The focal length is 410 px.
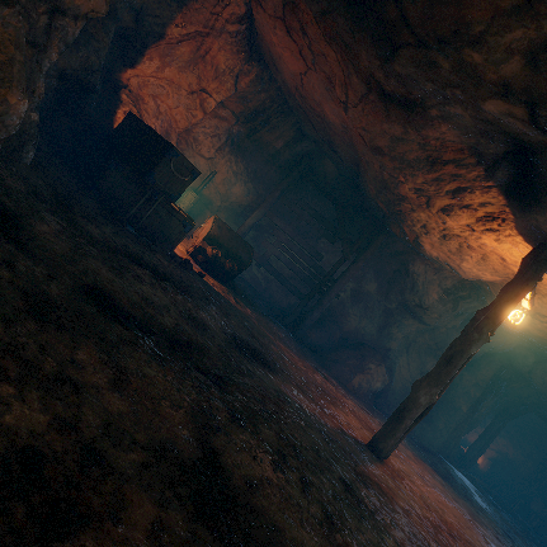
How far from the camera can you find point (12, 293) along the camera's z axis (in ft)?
8.59

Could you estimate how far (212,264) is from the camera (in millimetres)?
10300

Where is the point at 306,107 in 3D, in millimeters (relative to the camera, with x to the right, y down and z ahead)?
(896, -4621, 10883)

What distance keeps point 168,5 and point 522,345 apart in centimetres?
1610

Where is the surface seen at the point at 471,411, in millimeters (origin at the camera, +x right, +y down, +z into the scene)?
(7522, 5189, 16405)

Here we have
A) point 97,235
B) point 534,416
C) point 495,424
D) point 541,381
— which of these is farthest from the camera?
point 534,416

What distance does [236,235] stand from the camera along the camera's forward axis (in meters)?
10.9

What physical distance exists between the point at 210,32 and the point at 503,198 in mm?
7331

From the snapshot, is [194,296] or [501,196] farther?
[501,196]

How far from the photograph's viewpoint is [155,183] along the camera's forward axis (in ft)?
25.6

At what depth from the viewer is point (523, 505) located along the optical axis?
2117 cm

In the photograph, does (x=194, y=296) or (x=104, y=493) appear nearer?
(x=104, y=493)

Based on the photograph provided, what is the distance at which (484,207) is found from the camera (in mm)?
7969

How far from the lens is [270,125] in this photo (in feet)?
40.9

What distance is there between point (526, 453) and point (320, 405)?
68.7 ft

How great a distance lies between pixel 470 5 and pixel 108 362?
4.63 meters

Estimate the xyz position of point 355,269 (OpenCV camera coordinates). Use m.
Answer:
(2.54, -0.18, 12.79)

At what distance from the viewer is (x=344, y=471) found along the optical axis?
4.50m

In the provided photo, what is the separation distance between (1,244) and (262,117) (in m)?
10.5

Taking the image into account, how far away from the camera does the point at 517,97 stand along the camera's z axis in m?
4.65

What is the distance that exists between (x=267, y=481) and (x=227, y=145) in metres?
11.4

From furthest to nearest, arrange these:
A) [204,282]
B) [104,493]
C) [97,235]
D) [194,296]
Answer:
[204,282], [194,296], [97,235], [104,493]

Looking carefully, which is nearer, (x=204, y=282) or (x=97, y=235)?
(x=97, y=235)
